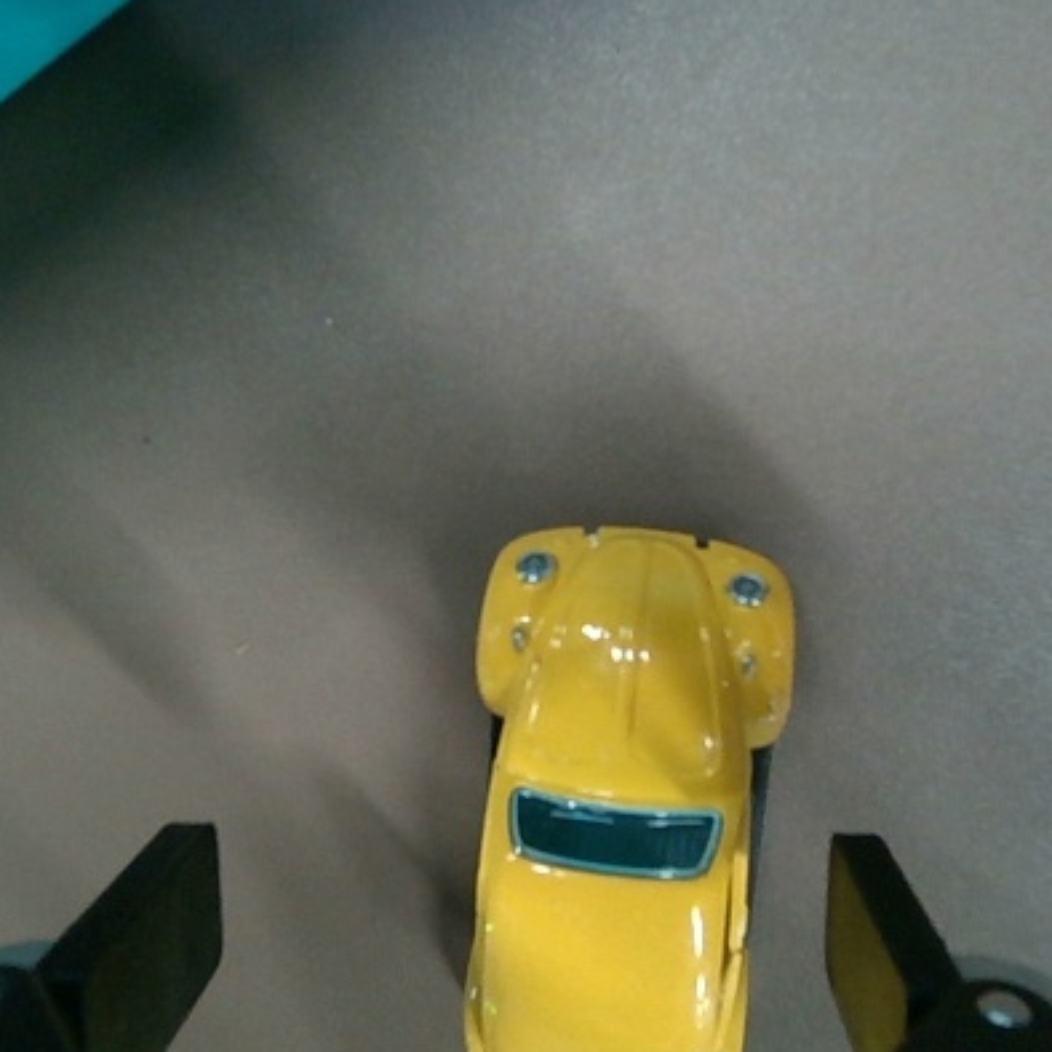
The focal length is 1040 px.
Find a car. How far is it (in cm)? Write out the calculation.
Pixel: (623, 850)
Opposite edges: (484, 823), (756, 832)
Size in the image = √((756 - 484)² + (832 - 823)²) = 272 px
Actual size ≈ 4.0 cm
Depth = focal length · actual size / size in the image = 1040 · 4.0 / 272 = 15.3 cm
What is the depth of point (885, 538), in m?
0.164
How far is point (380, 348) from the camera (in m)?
0.165
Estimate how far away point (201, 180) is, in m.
0.163
